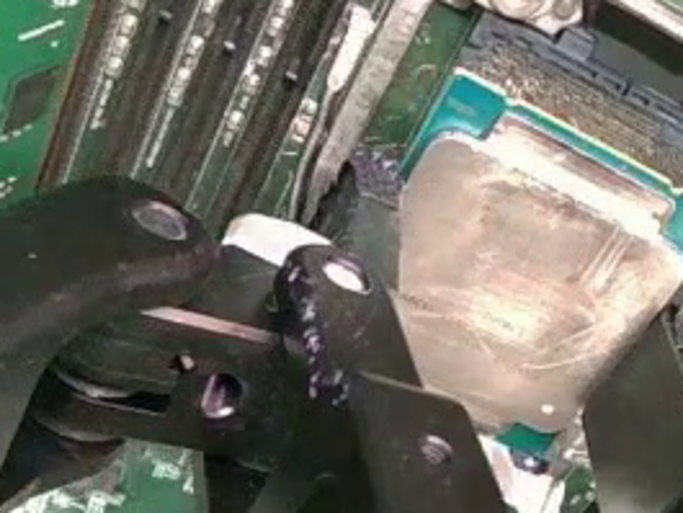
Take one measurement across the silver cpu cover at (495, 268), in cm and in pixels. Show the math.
True size: about 3.8 cm
Opposite edges: (403, 219), (629, 339)
Size in pixels = sqrt((629 - 403)^2 + (339 - 219)^2) = 256 px
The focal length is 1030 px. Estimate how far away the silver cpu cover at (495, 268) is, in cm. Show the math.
Distance = focal length * true size / size in pixels = 1030 * 3.8 / 256 = 15.3 cm
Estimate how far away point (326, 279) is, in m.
0.111
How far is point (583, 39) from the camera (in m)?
0.155
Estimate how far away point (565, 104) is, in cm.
15.6
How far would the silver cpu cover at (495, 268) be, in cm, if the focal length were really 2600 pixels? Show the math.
Distance = focal length * true size / size in pixels = 2600 * 3.8 / 256 = 38.6 cm
